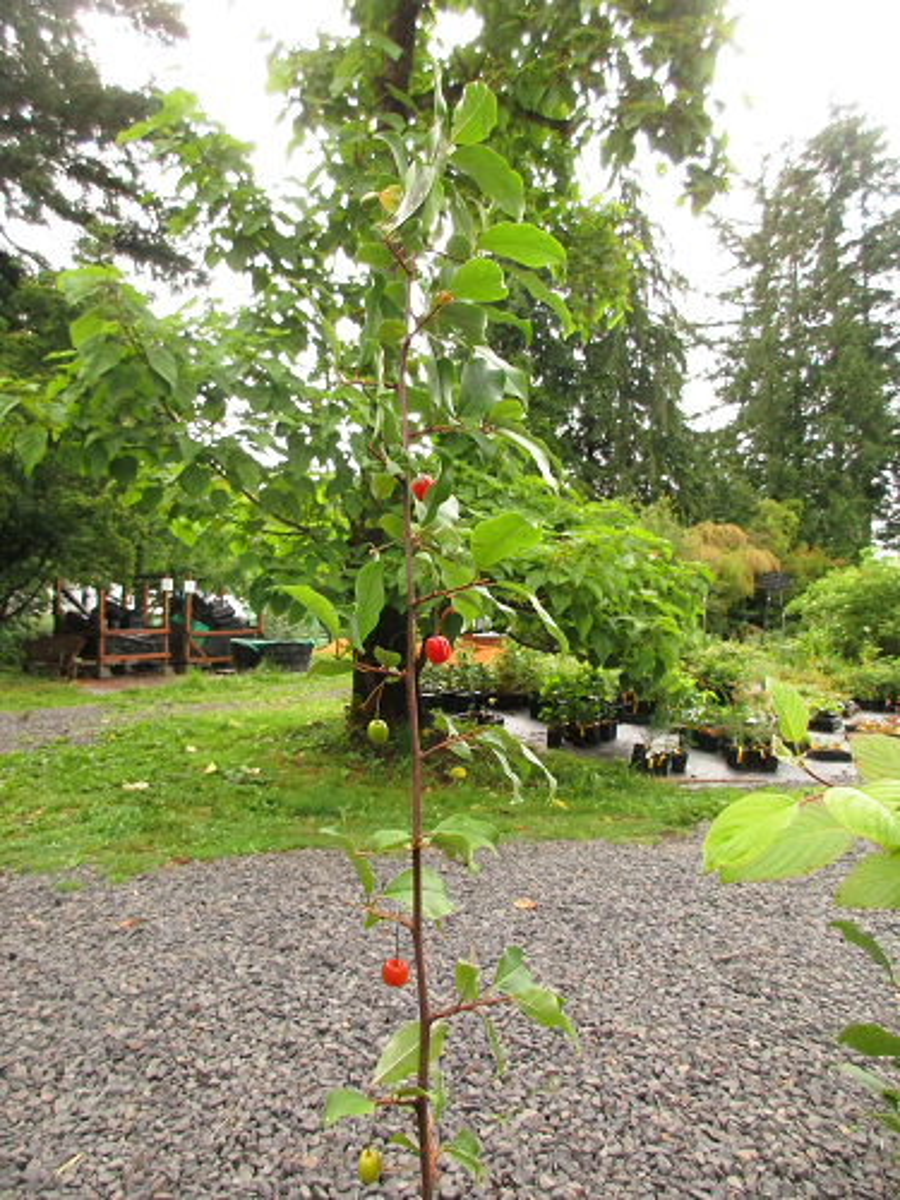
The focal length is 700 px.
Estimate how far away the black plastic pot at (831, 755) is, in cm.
544.1
